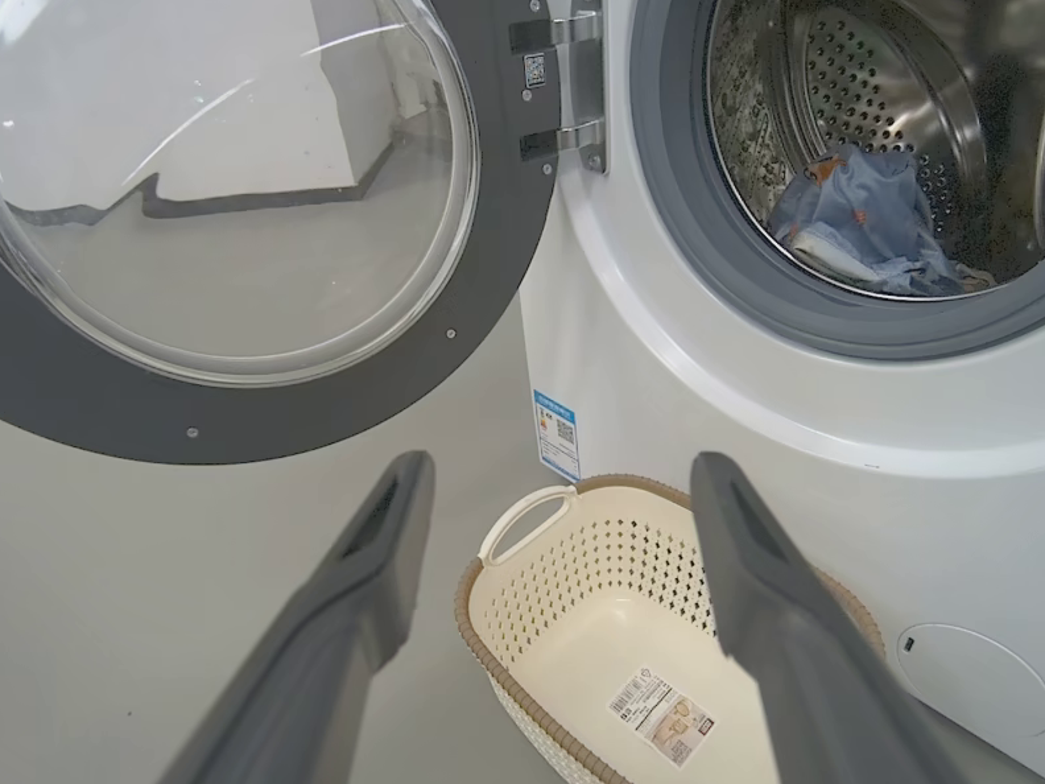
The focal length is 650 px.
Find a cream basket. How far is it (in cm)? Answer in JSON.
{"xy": [579, 606], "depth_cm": 59.9}
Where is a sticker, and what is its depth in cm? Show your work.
Pixel: (651, 705)
Opposite edges: (626, 685), (698, 744)
Span in the image = sqrt((698 - 626)**2 + (744 - 685)**2) = 93 px
Actual span ~ 7.0 cm
Depth = focal length * actual span / span in the image = 650 * 7.0 / 93 = 48.9 cm
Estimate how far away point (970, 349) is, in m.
0.365
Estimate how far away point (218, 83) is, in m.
0.340
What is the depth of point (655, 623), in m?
0.587
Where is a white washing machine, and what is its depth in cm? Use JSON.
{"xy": [147, 133], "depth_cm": 33.9}
